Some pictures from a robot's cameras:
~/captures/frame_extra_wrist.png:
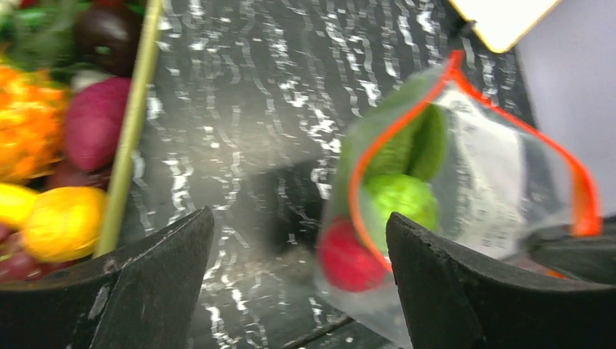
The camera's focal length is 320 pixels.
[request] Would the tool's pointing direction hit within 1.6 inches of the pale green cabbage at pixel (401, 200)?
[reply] No.
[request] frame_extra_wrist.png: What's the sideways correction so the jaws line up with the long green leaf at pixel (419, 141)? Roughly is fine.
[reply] 3 inches right.
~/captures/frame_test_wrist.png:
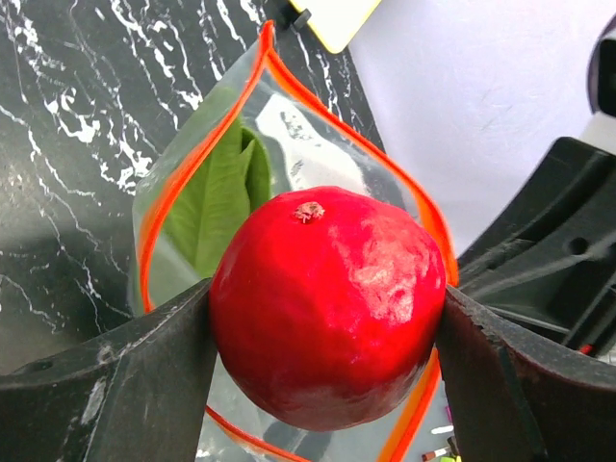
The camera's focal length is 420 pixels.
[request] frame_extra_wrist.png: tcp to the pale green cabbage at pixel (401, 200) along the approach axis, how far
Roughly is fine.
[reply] 2 inches.
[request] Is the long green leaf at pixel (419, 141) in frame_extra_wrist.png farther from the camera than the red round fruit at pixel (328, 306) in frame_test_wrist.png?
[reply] Yes.
